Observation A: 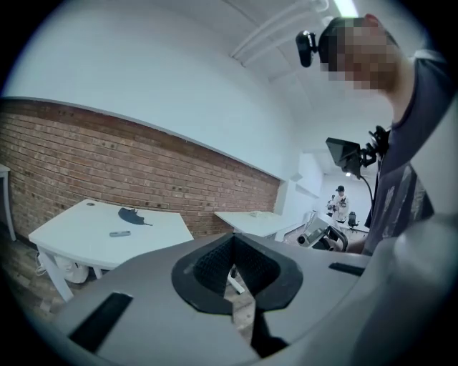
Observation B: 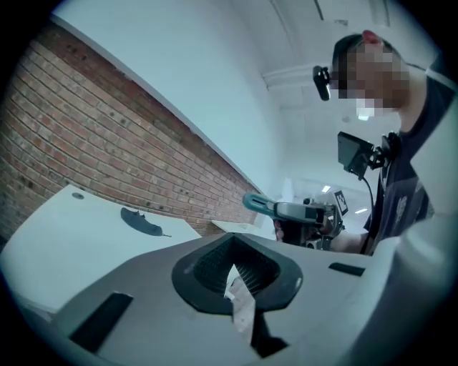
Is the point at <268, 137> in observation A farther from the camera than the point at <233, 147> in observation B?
yes
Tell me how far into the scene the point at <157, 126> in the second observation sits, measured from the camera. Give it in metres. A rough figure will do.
about 0.6 metres
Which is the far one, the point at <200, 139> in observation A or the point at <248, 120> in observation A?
the point at <248, 120> in observation A
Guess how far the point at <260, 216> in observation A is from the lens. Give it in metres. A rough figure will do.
about 1.5 metres
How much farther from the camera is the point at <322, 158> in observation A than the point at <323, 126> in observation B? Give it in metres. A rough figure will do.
1.8 metres
